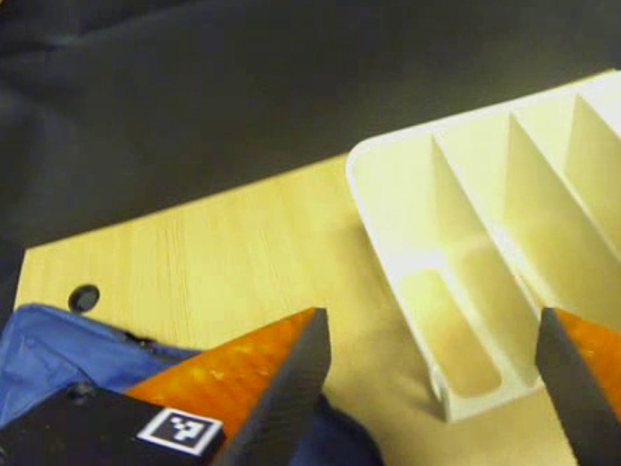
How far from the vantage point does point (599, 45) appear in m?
0.58

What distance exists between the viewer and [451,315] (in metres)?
0.46

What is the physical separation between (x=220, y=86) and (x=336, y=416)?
0.44 metres

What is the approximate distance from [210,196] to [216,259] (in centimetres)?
13.5

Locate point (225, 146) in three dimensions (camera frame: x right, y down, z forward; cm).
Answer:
(-12.3, -13.3, 61.9)

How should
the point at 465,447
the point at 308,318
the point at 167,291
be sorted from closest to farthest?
the point at 308,318 → the point at 465,447 → the point at 167,291

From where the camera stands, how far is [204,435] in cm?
8.9

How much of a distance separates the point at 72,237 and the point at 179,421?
72.8 centimetres

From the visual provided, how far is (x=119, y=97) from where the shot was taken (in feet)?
1.65

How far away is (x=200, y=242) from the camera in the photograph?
64.4cm

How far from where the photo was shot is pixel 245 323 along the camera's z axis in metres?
0.54

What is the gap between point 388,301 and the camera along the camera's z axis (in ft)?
1.70

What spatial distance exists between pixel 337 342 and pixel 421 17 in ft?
1.54

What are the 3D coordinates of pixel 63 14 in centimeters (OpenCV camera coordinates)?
(-28.6, -23.4, 37.8)

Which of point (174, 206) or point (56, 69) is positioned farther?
point (174, 206)

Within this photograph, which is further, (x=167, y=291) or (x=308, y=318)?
(x=167, y=291)

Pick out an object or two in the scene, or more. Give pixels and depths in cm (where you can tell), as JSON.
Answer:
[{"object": "black booth wall", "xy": [231, 46], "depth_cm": 48.1}, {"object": "white slotted bookshelf", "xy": [551, 213]}, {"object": "wooden table", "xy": [200, 256], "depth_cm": 62.7}]

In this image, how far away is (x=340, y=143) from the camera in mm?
662
